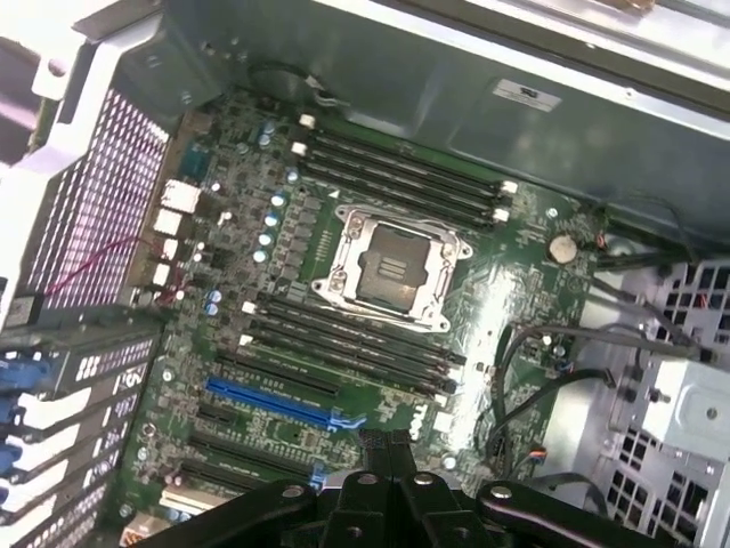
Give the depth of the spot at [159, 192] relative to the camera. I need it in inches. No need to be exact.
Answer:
approximately 12 in
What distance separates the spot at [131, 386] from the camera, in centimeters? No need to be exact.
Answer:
approximately 30 cm
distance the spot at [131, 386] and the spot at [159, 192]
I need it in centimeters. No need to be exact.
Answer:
approximately 13 cm
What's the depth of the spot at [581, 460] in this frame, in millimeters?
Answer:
approximately 344 mm
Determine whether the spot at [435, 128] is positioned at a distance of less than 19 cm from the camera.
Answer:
nope
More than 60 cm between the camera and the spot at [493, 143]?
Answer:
nope
